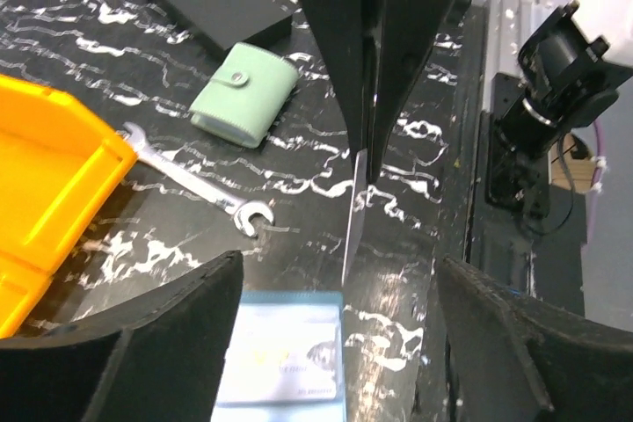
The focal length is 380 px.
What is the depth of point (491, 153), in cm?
42.7
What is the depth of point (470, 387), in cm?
10.8
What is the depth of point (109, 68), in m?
0.40
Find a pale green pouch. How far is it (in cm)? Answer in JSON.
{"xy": [236, 105], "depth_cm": 36.9}
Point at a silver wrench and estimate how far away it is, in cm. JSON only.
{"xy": [238, 207], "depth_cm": 35.1}
